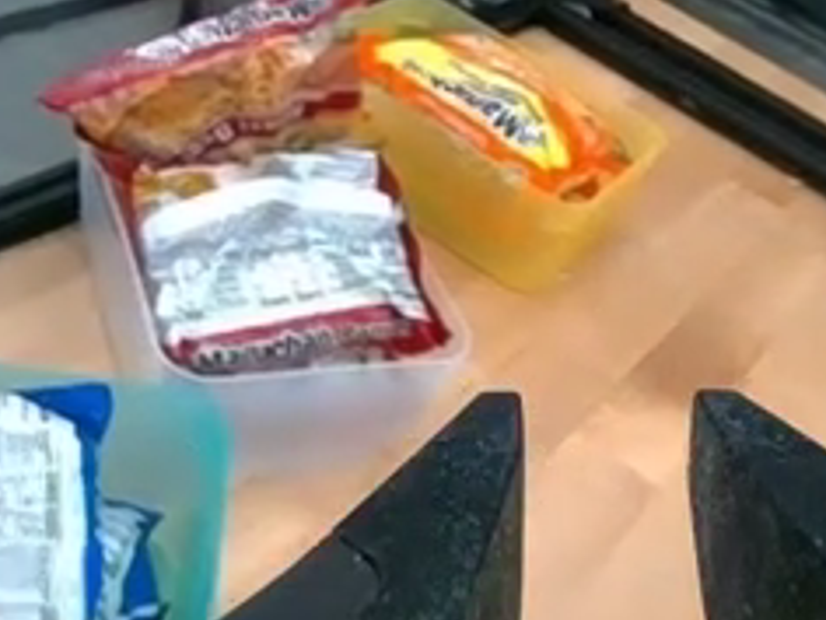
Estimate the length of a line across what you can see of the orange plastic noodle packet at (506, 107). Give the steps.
Real span ≈ 13.8 cm
Edges: (398, 36), (612, 177)
Span in pixels = √((612 - 398)² + (177 - 36)²) = 256 px
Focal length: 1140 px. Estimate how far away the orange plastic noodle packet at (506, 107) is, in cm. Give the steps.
Depth = focal length × real span / span in pixels = 1140 × 13.8 / 256 = 61.5 cm
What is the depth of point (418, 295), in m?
0.475
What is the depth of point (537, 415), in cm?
53.0
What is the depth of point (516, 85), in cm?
61.6
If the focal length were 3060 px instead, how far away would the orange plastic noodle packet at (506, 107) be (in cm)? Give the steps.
Depth = focal length × real span / span in pixels = 3060 × 13.8 / 256 = 165.0 cm
